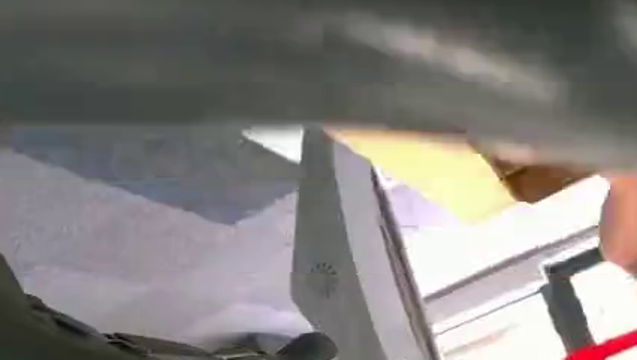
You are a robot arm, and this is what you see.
Find out if the surface at (63, 233) is farther than 3.8 m from the camera
No
How much distance separates the camera from the surface at (47, 144)?
1.73 m
From where the camera sits, does the surface at (340, 254) lie nearer than the surface at (213, 199)?
Yes
depth from camera for the surface at (223, 171)
2.02 m
Roughly how far is the surface at (47, 144) from the surface at (63, 233) in the actual scene?
0.50 m
